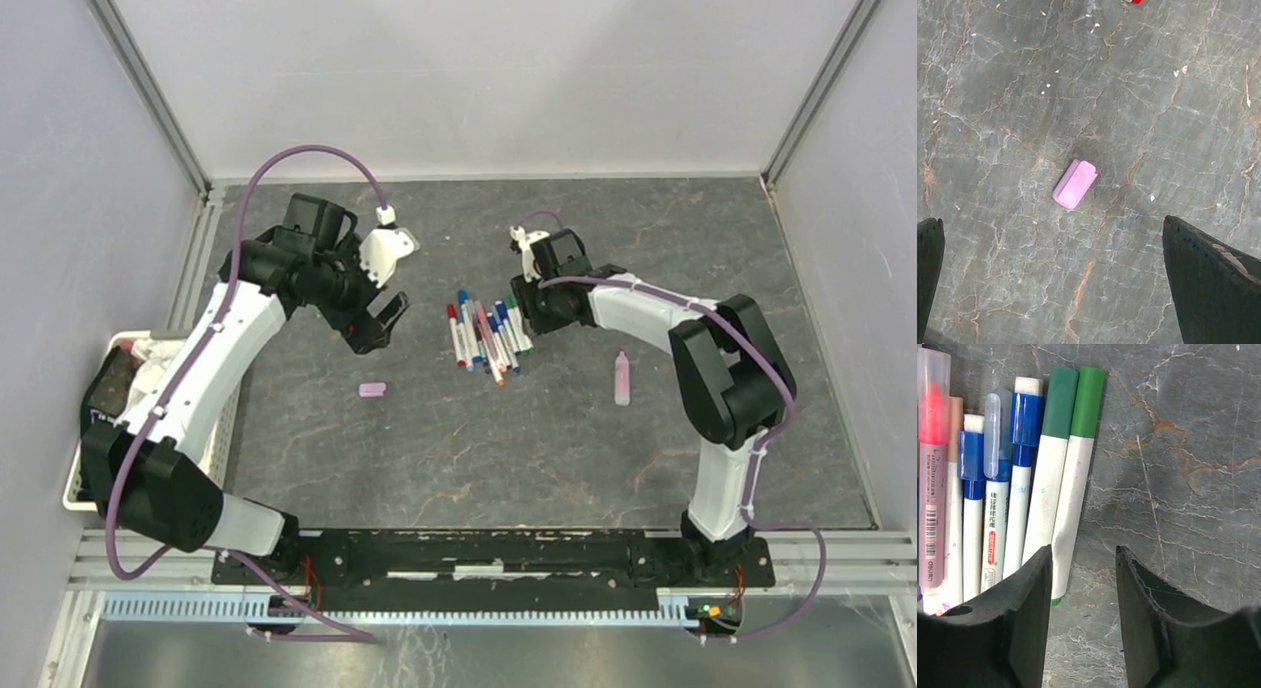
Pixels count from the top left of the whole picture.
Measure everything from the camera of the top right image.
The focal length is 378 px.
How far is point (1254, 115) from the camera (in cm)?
30.8
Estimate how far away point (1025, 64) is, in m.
0.31
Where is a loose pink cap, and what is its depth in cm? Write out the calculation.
Position in the image: (1074, 185)
Edge pixels: (1060, 205), (1089, 162)
Size in the image = sqrt((1089 - 1060)^2 + (205 - 162)^2) = 52 px
Physical size ≈ 4.4 cm
Distance = focal length * physical size / size in the image = 378 * 4.4 / 52 = 32.0 cm
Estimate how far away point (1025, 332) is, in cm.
37.4
